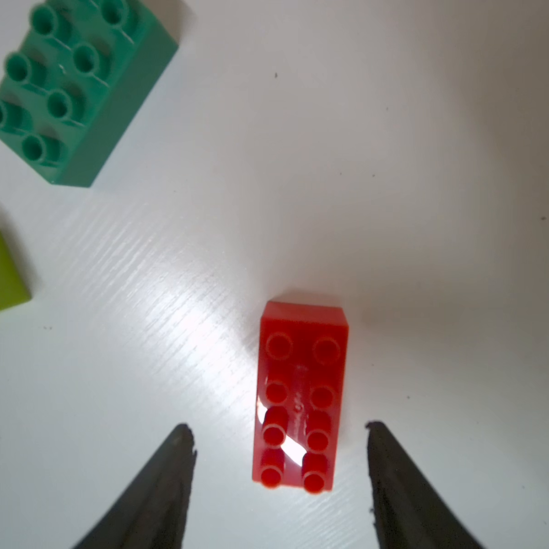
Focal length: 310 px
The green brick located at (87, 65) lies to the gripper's left.
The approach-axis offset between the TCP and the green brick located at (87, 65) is 6 cm.
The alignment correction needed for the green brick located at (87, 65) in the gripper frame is 6 cm left and 10 cm up.
